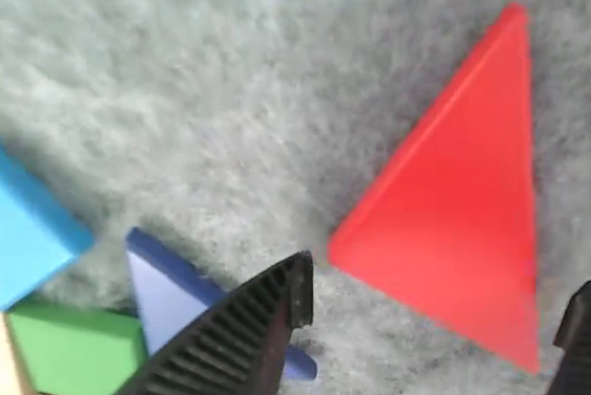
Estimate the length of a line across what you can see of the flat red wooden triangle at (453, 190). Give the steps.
True size ≈ 3.8 cm
Edge pixels: (365, 193), (533, 188)
Size in pixels = sqrt((533 - 365)^2 + (193 - 188)^2) = 168 px
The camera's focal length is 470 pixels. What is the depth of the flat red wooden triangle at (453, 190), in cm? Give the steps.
Depth = focal length * true size / size in pixels = 470 * 3.8 / 168 = 10.6 cm
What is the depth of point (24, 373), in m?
0.141
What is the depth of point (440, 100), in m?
0.100
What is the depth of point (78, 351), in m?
0.135
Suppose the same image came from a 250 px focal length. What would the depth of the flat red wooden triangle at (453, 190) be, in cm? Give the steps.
Depth = focal length * true size / size in pixels = 250 * 3.8 / 168 = 5.7 cm
